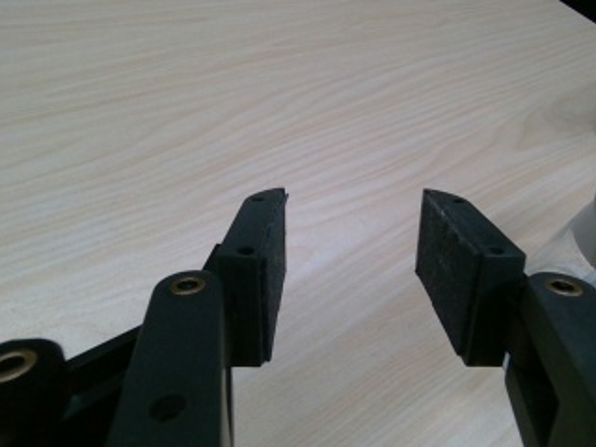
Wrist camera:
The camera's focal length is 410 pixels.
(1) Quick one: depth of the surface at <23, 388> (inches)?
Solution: 2.3 in
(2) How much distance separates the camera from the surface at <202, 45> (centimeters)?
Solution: 33.8 cm
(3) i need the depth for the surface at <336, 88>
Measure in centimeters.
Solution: 32.7 cm
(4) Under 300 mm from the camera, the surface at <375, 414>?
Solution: yes
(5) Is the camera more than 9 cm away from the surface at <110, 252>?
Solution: yes
